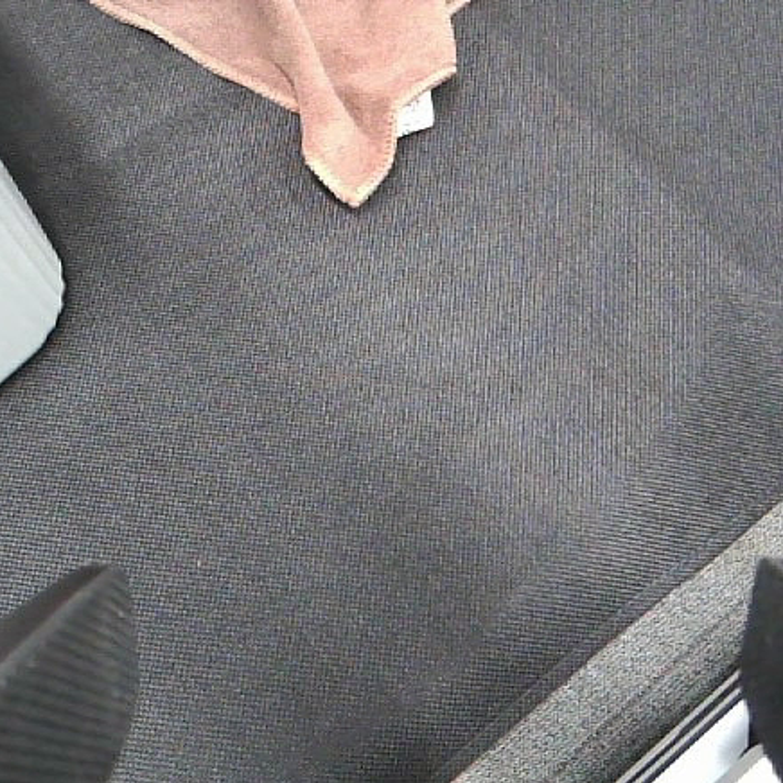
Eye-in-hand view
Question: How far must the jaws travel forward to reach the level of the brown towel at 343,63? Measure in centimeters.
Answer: 32.6

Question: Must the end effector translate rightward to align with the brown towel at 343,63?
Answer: no

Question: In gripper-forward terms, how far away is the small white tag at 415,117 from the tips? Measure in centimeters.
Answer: 30.7

